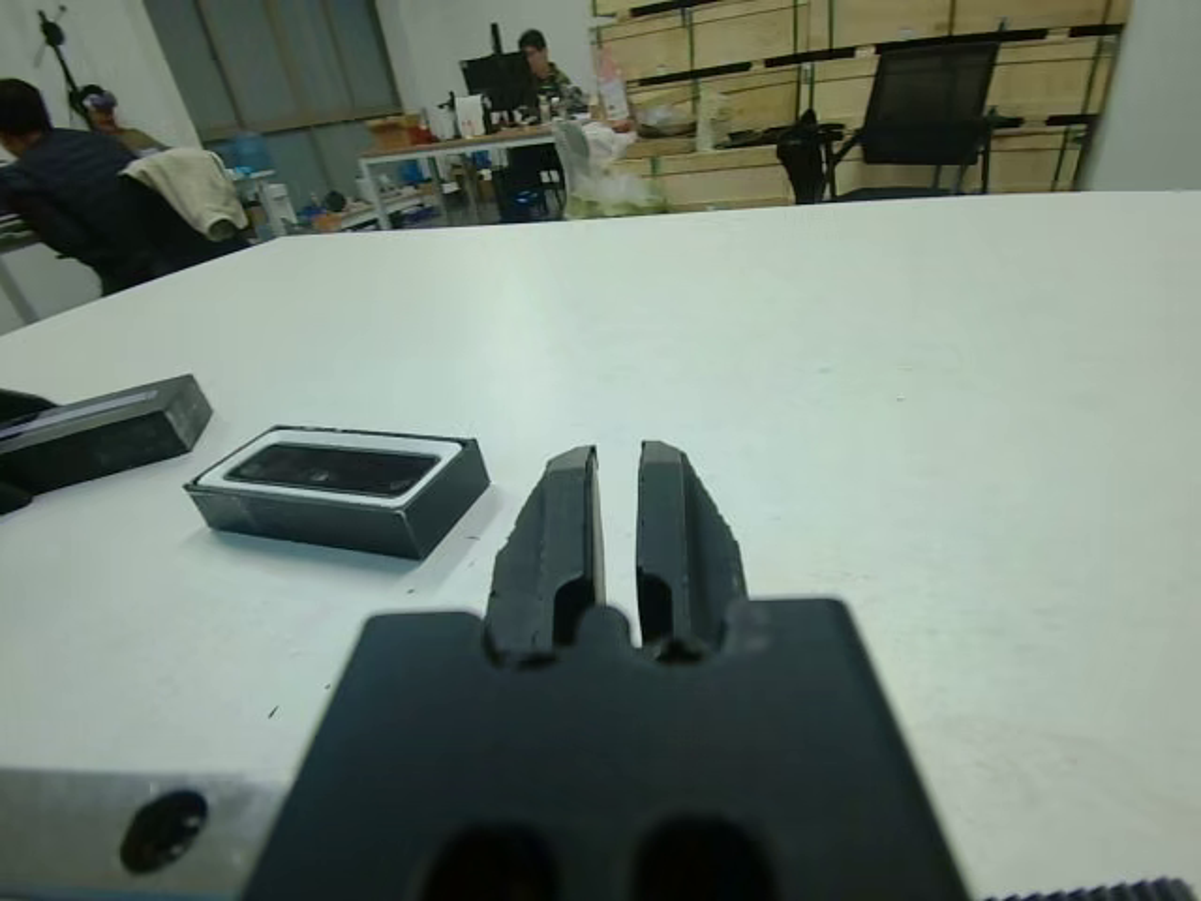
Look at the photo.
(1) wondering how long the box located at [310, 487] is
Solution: 11.1 cm
